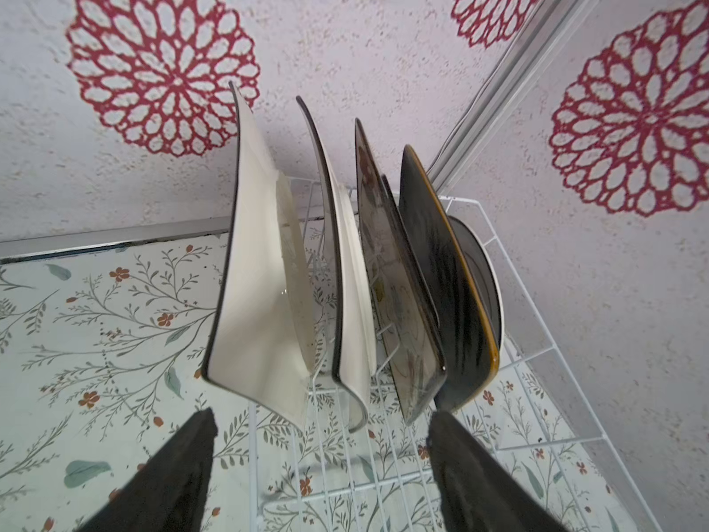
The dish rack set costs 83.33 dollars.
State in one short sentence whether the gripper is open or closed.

The gripper is open.

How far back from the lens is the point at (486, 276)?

approx. 29.8 cm

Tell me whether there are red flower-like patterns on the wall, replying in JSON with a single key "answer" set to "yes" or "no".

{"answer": "yes"}

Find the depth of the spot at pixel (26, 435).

approx. 22.3 cm

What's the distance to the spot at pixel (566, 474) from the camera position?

approx. 40.7 cm

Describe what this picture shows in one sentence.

Several white and dark plates stand upright in a white wire rack on a floral-patterned surface, with patterned walls behind and two dark gripper fingers in the foreground.

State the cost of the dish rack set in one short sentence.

The dish rack set costs 83.33 dollars.

